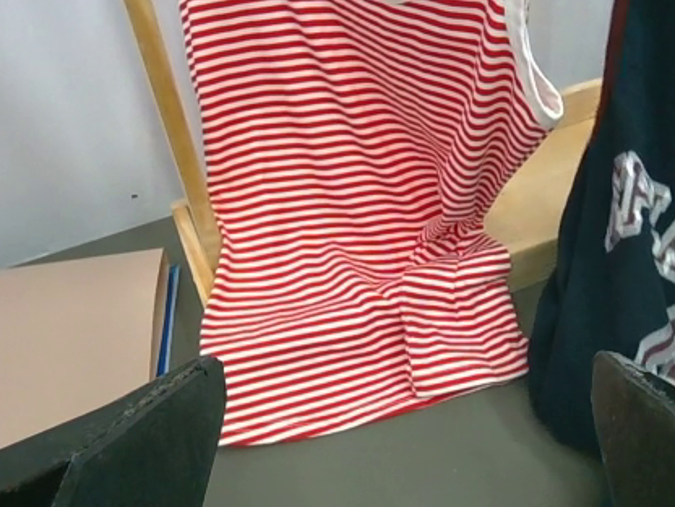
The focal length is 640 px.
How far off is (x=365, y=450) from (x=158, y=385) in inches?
15.65

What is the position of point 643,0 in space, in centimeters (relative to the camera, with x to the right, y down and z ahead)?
(18.9, -15.7, 38.2)

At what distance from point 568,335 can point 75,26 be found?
510 millimetres

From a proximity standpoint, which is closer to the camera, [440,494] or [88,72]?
[440,494]

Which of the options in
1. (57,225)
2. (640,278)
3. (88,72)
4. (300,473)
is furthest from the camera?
(57,225)

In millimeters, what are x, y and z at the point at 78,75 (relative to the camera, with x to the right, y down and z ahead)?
(-242, -166, 630)

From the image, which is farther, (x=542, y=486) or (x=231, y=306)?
(x=231, y=306)

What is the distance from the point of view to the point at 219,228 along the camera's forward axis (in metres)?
0.57

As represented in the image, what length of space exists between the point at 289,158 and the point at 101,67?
21.5cm

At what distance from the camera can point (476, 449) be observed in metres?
0.48

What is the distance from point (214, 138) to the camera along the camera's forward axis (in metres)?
0.56

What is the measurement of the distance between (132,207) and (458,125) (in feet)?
1.38

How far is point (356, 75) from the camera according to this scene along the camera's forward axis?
53.3cm

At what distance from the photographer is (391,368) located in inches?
20.79

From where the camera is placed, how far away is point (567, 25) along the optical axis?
2.666 feet

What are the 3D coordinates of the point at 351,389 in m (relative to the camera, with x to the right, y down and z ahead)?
(0.012, 0.112, 0.521)

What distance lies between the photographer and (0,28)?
1.913 feet

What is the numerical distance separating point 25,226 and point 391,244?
39.4cm

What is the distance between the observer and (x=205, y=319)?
0.54m

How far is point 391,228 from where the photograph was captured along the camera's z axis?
583 mm

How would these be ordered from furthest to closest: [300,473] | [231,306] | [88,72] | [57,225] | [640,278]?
[57,225] → [88,72] → [231,306] → [300,473] → [640,278]

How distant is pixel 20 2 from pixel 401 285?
0.41m

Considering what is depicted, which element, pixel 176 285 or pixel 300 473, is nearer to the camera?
pixel 300 473
